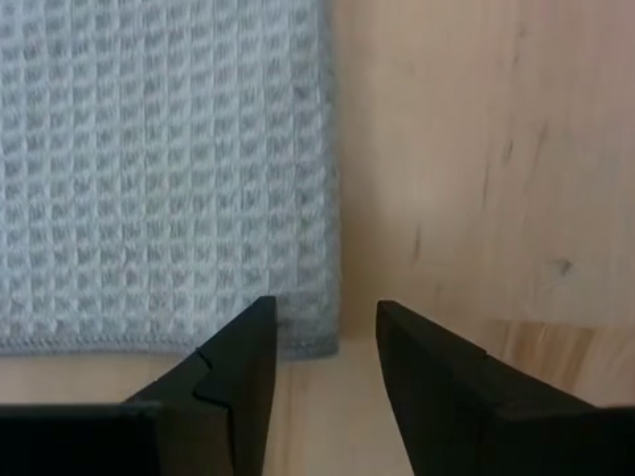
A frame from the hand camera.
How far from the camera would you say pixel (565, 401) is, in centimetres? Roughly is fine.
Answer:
Around 6 centimetres.
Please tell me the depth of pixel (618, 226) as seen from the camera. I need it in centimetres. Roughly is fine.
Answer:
Around 12 centimetres.
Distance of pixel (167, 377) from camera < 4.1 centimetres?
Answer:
No.
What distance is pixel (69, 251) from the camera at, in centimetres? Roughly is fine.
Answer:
Around 12 centimetres.
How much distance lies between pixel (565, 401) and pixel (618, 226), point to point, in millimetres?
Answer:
Around 78 millimetres.
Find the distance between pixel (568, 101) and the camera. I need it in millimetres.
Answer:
Around 120 millimetres.
